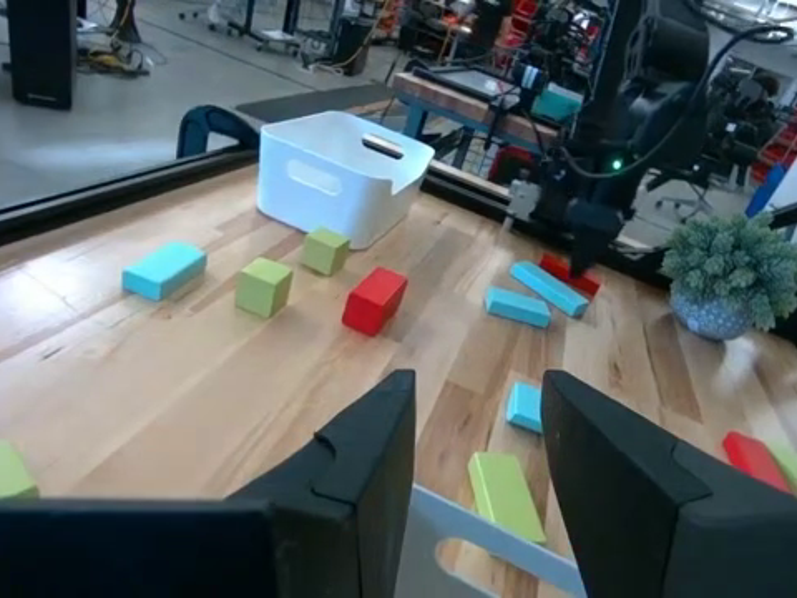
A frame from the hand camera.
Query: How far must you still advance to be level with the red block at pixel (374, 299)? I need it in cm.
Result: Roughly 28.5 centimeters
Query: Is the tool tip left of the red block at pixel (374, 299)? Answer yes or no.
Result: No
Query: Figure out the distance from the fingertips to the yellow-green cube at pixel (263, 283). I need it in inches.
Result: Roughly 12.0 inches
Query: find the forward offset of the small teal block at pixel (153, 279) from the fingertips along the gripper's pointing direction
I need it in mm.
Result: Roughly 249 millimeters
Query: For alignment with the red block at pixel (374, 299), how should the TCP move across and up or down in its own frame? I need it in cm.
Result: 6.0 centimeters to the left / 8.0 centimeters down
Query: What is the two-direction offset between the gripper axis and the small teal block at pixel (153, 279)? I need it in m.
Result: 0.204 meters to the left / 0.053 meters down
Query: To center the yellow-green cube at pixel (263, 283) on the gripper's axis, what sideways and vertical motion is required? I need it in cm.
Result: 13.5 centimeters to the left / 6.0 centimeters down
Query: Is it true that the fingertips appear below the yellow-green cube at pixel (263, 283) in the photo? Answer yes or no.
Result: Yes
